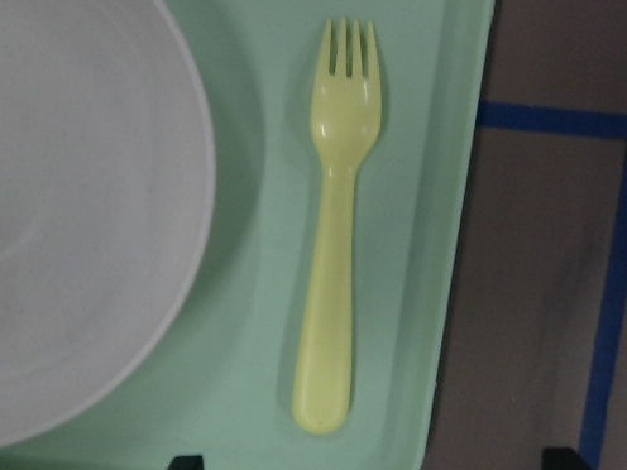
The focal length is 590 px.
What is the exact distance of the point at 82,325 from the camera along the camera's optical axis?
0.733ft

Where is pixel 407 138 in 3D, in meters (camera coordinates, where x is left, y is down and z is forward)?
(-0.036, -0.037, 0.223)

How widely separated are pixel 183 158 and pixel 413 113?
87 mm

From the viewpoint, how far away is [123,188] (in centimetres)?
21.9

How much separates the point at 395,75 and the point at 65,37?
12.0cm

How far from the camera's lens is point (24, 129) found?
0.218 meters

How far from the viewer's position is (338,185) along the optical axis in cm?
22.0

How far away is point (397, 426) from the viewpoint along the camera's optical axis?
22.9 centimetres

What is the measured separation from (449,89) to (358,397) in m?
0.124

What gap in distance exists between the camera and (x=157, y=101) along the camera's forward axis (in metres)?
0.212

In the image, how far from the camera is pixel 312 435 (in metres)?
0.230

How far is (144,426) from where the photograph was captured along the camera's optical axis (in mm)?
228

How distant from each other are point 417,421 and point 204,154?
12.8 centimetres

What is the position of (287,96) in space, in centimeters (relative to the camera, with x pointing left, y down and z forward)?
(1.0, -5.1, 22.1)

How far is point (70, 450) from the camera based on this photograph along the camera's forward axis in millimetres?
228

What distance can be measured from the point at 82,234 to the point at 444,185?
137mm

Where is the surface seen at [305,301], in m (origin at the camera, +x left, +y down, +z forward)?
(0.003, 0.026, 0.226)

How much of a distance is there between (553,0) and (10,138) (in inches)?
8.19
